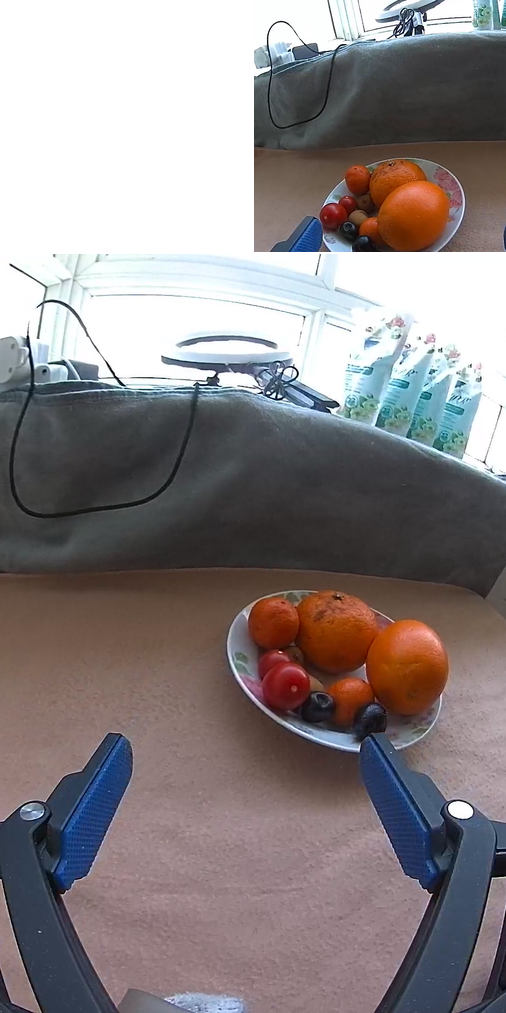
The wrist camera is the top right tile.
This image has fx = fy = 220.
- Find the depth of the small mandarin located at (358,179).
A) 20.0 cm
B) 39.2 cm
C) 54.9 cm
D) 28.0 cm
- D) 28.0 cm
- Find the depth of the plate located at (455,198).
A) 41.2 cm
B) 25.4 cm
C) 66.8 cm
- B) 25.4 cm
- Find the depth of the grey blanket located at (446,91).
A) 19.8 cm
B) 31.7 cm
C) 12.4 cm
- B) 31.7 cm
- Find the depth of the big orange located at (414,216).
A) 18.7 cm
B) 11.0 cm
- A) 18.7 cm
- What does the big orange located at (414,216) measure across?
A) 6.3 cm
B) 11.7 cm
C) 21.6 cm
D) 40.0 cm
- A) 6.3 cm
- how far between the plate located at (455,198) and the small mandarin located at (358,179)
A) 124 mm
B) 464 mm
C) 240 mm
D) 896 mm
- A) 124 mm
